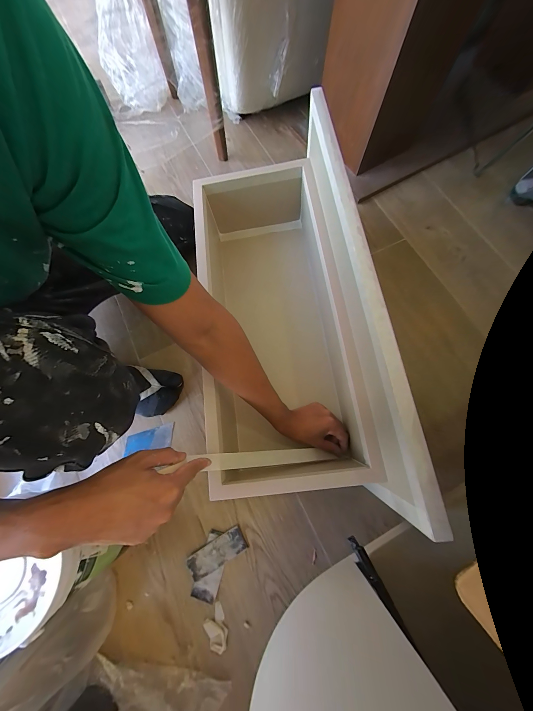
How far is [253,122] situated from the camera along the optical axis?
34.37 inches

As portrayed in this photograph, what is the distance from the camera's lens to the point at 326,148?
0.435 metres

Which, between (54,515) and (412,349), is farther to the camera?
(412,349)

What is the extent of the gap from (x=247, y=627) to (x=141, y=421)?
1.467 feet

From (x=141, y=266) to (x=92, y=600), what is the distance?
0.587 metres

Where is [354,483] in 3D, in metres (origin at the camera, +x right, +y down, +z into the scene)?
(0.129, 0.189, 0.370)

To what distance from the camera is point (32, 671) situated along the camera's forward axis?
34.3cm

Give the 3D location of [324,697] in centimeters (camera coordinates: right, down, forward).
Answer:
(6.0, 35.4, 26.0)

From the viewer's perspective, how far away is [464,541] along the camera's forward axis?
321mm

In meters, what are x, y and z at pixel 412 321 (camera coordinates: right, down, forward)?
(0.401, -0.095, 0.692)

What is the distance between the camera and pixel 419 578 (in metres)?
0.323

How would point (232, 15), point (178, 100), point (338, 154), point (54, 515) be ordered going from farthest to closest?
point (178, 100), point (232, 15), point (338, 154), point (54, 515)

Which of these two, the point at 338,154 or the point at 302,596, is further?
the point at 338,154

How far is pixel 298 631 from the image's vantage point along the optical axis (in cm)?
30.5

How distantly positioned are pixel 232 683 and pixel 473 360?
808 millimetres

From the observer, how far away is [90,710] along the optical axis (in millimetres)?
384

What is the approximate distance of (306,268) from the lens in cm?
67.1

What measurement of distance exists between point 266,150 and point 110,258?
35.56 inches

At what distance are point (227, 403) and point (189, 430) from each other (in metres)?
0.103

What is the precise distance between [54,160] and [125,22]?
42.63 inches

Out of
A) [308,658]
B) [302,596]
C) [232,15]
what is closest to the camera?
[308,658]

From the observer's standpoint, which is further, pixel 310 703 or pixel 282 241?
pixel 282 241

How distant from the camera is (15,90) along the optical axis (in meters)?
0.125
